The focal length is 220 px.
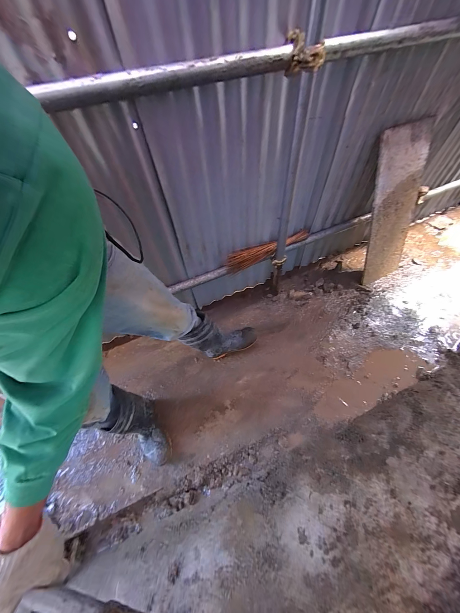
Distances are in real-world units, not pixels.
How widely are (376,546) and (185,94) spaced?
139.7 centimetres

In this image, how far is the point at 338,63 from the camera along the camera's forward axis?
680 millimetres

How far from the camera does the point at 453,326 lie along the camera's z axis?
119.7cm

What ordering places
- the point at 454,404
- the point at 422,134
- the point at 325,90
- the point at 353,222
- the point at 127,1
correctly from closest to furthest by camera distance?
the point at 127,1, the point at 325,90, the point at 454,404, the point at 422,134, the point at 353,222

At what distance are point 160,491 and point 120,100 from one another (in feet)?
4.33

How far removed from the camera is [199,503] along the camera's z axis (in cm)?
87.4

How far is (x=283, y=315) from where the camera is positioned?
130.1cm

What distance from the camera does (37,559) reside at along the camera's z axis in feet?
1.09

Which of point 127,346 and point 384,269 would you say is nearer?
point 127,346

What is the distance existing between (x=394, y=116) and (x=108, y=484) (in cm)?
201.4

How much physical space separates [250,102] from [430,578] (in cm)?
148.3

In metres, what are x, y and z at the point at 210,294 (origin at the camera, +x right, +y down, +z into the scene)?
(-0.120, -0.074, 1.334)

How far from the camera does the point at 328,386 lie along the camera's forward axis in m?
1.07

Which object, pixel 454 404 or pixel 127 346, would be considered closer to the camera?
pixel 454 404

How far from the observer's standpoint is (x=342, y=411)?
1009 mm

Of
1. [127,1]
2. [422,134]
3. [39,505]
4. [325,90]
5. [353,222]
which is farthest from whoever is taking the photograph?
[353,222]

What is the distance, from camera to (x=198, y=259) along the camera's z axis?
108.5 cm

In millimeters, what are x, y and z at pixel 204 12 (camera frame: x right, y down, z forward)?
(-65, -743, 548)

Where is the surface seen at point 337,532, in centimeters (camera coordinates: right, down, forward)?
(33.2, 69.7, 66.9)

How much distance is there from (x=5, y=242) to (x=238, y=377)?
1095mm

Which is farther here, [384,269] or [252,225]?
[384,269]

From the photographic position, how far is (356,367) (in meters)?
1.12

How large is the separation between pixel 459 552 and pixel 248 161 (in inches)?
56.57
